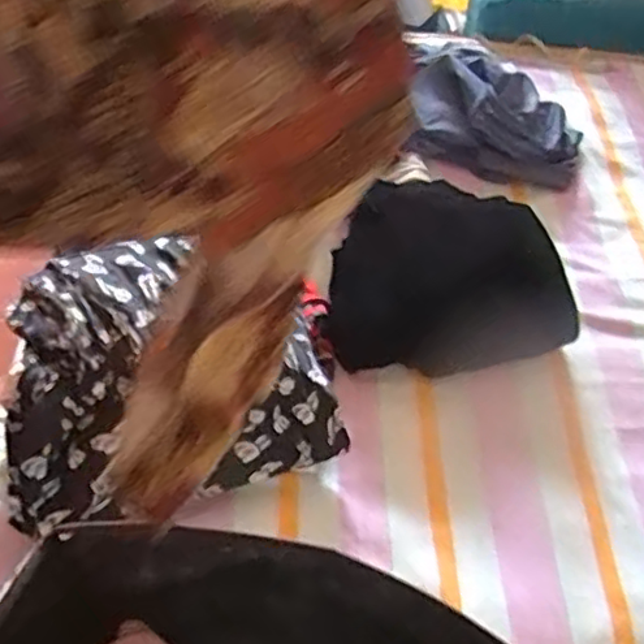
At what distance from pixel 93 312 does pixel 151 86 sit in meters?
0.38

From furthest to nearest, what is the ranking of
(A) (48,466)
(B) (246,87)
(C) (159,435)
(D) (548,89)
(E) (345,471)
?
(D) (548,89) > (E) (345,471) > (A) (48,466) > (C) (159,435) > (B) (246,87)

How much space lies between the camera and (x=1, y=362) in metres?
1.50

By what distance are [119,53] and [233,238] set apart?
11.3 cm

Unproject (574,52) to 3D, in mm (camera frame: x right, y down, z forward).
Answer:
(444, -474, 1234)

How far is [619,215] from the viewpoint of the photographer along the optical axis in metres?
0.99

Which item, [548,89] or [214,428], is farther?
[548,89]

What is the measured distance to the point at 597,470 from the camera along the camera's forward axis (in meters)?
0.77

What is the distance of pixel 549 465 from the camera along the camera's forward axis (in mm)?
742

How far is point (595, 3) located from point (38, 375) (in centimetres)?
121.6

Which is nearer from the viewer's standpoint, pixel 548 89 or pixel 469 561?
pixel 469 561

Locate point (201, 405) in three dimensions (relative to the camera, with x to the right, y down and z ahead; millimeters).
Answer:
(-79, 56, 502)

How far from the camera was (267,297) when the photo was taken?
1.501 ft

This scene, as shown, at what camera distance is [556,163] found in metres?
1.02

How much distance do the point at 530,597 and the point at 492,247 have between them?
38.8 centimetres

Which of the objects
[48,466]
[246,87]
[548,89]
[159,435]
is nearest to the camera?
[246,87]

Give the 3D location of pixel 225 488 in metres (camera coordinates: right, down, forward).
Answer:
(-0.090, 0.160, 0.718)

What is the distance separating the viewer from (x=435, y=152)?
1.04m

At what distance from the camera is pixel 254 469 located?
0.73 metres

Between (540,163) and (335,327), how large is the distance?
40.5 cm

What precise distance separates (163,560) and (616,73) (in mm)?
1093

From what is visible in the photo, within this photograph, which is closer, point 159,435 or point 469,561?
point 159,435

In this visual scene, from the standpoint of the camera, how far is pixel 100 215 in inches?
15.68
